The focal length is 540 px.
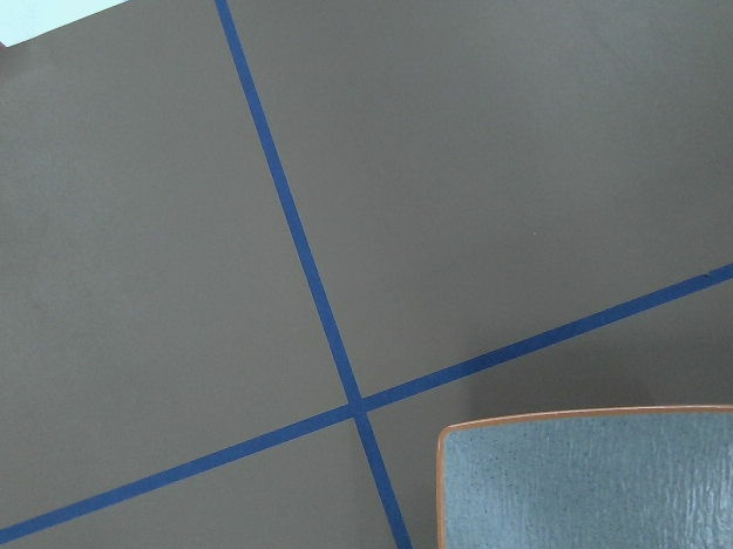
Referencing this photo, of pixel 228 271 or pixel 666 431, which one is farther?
pixel 228 271

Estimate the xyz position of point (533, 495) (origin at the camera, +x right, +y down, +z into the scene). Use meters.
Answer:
(0.100, 0.133, 0.328)

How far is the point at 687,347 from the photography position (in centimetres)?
38.7

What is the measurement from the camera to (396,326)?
16.06 inches

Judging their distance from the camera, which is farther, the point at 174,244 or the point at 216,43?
the point at 216,43

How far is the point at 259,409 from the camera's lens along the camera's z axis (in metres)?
0.404

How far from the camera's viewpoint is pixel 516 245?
412 millimetres

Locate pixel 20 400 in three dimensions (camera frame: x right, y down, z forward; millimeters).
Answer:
(-269, 98, 422)

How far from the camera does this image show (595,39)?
441 millimetres

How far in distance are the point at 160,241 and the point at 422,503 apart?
28.4 cm

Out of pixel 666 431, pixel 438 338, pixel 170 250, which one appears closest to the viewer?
pixel 666 431

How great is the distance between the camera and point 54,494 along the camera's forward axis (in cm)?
40.5

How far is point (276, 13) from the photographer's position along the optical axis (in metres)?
0.473

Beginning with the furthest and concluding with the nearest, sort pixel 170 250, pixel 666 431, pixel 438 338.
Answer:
pixel 170 250, pixel 438 338, pixel 666 431

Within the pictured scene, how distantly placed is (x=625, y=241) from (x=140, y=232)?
0.379m

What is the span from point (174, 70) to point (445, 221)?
26.9 cm

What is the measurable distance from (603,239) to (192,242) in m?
0.318

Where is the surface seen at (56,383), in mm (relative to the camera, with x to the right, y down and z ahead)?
(-241, 84, 422)

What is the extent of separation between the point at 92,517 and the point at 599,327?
15.61 inches

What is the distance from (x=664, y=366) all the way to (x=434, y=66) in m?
0.290

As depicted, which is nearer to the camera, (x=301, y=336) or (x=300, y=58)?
(x=301, y=336)

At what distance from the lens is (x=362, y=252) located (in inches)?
16.62

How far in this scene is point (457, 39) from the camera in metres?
0.452
